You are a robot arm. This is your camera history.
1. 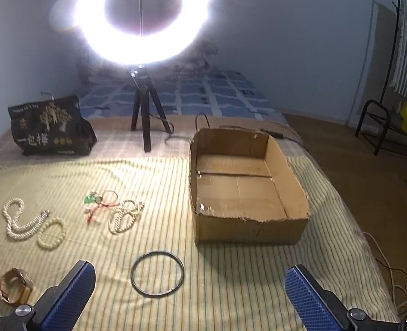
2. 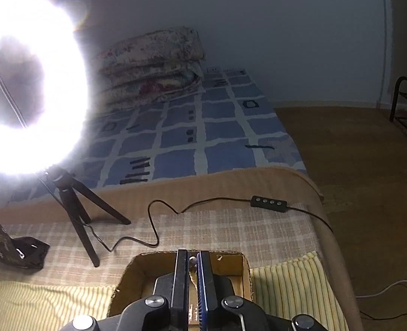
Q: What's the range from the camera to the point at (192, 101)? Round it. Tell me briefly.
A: Looks like 38 inches.
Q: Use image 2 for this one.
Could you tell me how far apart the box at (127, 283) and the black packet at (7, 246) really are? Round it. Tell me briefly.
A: About 12 inches, straight-line.
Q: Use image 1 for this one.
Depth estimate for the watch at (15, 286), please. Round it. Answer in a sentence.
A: That's 8 inches.
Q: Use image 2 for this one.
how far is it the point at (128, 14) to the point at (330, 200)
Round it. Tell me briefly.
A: About 59 inches apart.
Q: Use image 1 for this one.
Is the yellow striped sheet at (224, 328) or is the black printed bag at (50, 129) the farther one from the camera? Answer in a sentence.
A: That's the black printed bag.
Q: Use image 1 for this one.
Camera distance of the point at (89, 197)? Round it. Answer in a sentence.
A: Its depth is about 15 inches.
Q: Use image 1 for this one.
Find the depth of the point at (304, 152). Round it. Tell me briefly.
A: Around 23 inches.
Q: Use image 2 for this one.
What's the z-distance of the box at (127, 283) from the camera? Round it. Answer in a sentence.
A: I'd estimate 11 inches.
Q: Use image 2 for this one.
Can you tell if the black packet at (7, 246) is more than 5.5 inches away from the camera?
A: Yes.
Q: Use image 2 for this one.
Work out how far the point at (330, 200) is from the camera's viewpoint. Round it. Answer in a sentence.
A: I'd say 33 inches.
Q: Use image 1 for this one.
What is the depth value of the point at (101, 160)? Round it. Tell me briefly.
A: Around 19 inches.
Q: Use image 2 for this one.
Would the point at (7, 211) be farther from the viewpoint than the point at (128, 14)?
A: No.
